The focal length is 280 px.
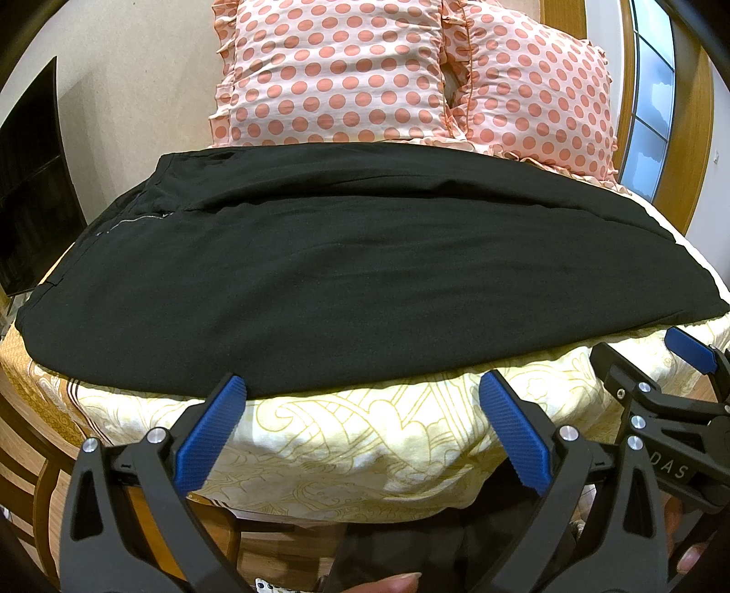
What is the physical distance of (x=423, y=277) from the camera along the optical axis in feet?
0.525

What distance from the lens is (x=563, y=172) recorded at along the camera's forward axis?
16.60 inches

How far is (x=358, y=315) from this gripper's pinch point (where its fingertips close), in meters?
0.029

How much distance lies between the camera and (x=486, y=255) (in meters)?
0.173

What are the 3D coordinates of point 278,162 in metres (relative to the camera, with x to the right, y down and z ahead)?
(-0.112, -0.179, 0.323)

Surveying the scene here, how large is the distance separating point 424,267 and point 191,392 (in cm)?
14.6

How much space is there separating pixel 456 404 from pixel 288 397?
7.5 centimetres

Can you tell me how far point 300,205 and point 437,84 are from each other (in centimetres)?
41.6

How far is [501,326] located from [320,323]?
0.094 meters

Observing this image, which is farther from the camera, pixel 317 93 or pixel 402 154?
pixel 317 93

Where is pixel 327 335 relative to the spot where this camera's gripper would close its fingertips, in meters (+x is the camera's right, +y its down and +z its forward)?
(-0.017, -0.018, 0.001)

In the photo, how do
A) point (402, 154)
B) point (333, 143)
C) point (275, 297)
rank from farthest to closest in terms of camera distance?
point (333, 143), point (402, 154), point (275, 297)

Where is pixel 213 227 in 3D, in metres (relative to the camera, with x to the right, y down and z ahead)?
(-0.129, -0.062, 0.212)

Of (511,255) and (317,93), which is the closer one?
(511,255)

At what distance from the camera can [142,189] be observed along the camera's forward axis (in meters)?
0.340

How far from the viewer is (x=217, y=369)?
118mm

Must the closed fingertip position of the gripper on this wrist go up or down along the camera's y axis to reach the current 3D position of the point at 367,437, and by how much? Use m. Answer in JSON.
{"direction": "down", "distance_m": 0.022}

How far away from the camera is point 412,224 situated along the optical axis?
7.99 inches

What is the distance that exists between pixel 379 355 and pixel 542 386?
8.5cm

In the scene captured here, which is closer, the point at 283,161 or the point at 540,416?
the point at 540,416

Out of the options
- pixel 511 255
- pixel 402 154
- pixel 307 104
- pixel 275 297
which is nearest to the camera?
pixel 275 297

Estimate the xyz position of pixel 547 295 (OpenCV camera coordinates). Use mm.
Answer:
(117, -3, 151)

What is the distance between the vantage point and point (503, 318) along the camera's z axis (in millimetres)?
139

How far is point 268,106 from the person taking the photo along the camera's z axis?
388mm

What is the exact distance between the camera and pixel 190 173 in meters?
0.353

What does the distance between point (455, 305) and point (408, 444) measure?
0.076m

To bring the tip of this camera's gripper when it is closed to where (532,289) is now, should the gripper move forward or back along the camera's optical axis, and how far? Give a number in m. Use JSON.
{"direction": "forward", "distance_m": 0.023}
